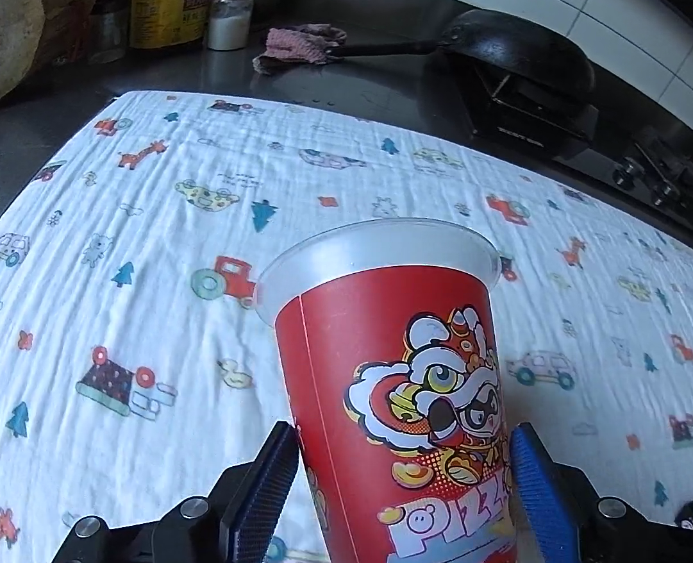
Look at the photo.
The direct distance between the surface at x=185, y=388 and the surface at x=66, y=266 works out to 122 mm.
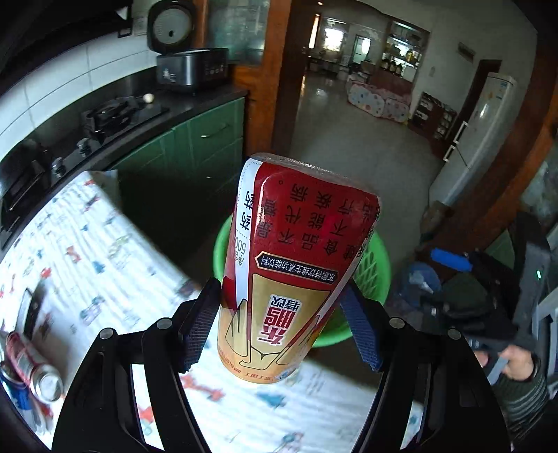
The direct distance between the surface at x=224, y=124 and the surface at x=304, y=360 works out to 878 mm.
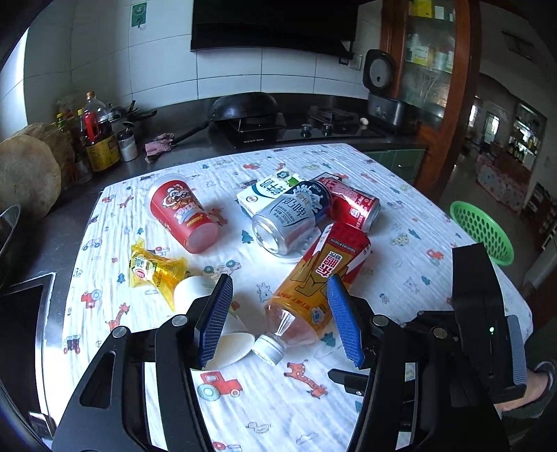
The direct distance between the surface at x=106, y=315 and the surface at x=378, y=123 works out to 1376 mm.
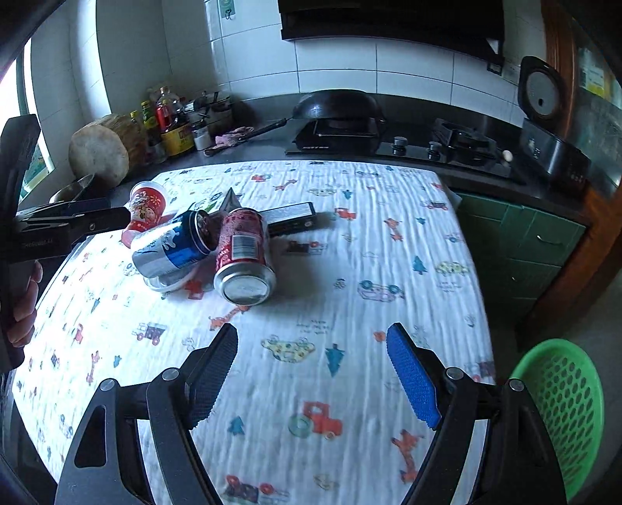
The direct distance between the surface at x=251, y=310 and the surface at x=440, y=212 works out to 331 mm.
